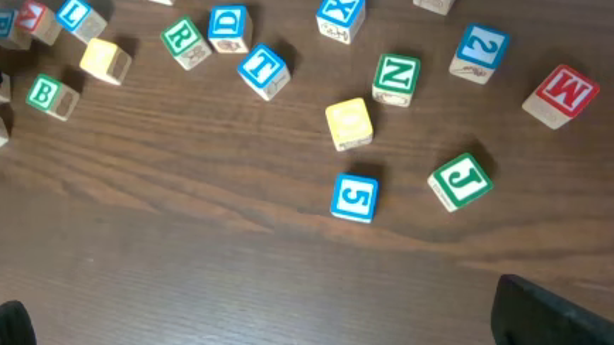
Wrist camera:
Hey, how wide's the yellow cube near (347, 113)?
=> roughly 2.9cm
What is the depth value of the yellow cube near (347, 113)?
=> roughly 35.1cm
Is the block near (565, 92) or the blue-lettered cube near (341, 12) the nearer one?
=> the block
